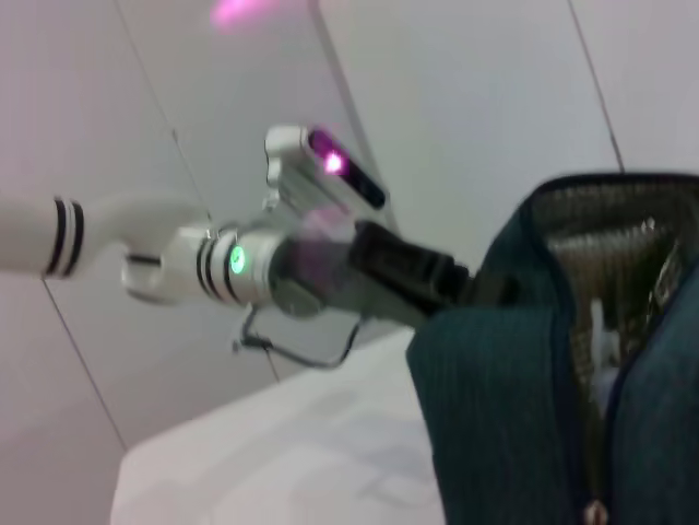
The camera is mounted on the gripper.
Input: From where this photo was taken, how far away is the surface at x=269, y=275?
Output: 42 cm
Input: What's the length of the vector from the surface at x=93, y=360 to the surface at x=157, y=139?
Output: 53 cm
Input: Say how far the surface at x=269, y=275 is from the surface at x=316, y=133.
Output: 10 cm
